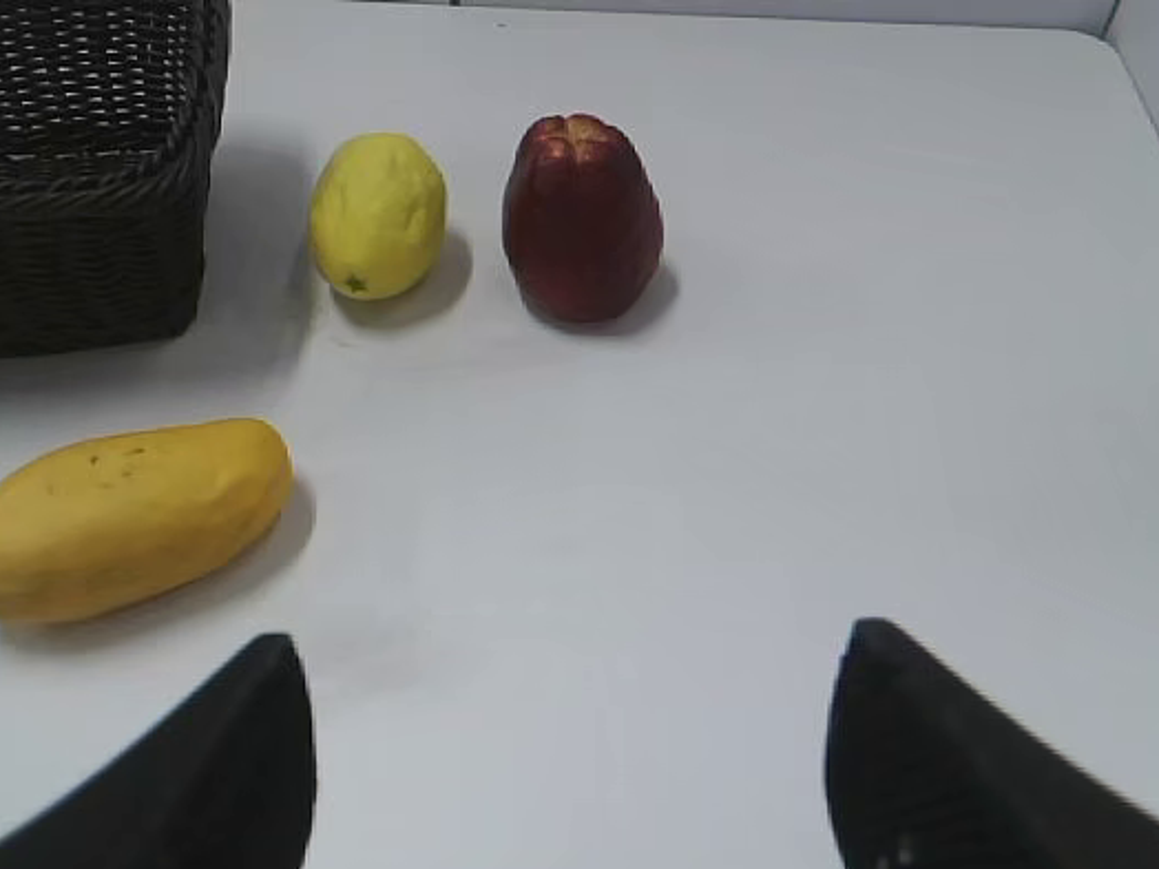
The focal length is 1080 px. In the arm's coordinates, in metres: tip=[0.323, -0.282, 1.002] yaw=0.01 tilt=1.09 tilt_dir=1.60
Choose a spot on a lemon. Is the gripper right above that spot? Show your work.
Lemon: at (377, 200)
Going straight down, the gripper lands: below the image
Offset right in the image ~ -0.084 m
Offset up in the image ~ 0.330 m
Image right, in the arm's axes = (cos(yaw), sin(yaw)) = (cos(0.01), sin(0.01)) = (1.000, 0.010)
Image up, in the arm's axes = (-sin(yaw), cos(yaw)) = (-0.010, 1.000)
Move = offset right * image right + offset up * image up = -0.084 * (1.000, 0.010) + 0.330 * (-0.010, 1.000) = (-0.087, 0.329) m
New position = tip + move = (0.323, -0.282) + (-0.087, 0.329) = (0.236, 0.047) m
Distance to move = sqrt((-0.087)**2 + 0.329**2) = 0.340 m
Lined up (within 0.02 m)? 0.340 >= 0.02, so no
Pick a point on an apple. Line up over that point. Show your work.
Apple: at (585, 233)
Going straight down, the gripper lands: below the image
Offset right in the image ~ 0.004 m
Offset up in the image ~ 0.313 m
Image right, in the arm's axes = (cos(yaw), sin(yaw)) = (cos(0.01), sin(0.01)) = (1.000, 0.010)
Image up, in the arm's axes = (-sin(yaw), cos(yaw)) = (-0.010, 1.000)
Move = offset right * image right + offset up * image up = 0.004 * (1.000, 0.010) + 0.313 * (-0.010, 1.000) = (0.001, 0.313) m
New position = tip + move = (0.323, -0.282) + (0.001, 0.313) = (0.324, 0.031) m
Distance to move = sqrt(0.001**2 + 0.313**2) = 0.313 m
Already lined up (within 0.02 m)? 0.313 >= 0.02, so no
